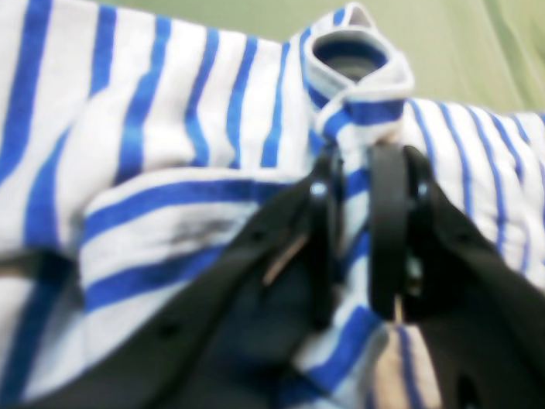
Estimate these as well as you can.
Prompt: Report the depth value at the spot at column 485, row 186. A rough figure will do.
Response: Close to 18 cm.

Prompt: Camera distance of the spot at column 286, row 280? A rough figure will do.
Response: The depth is 9 cm.

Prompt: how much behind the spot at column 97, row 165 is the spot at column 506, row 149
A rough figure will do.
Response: 5 cm.

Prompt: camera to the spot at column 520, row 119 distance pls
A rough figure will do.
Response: It's about 21 cm away.

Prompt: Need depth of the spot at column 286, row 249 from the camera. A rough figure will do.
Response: 8 cm or so.

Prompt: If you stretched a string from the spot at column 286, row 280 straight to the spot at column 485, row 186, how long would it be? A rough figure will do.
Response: Somewhere around 13 cm.

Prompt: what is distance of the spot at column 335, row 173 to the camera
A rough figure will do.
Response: It's about 11 cm away.

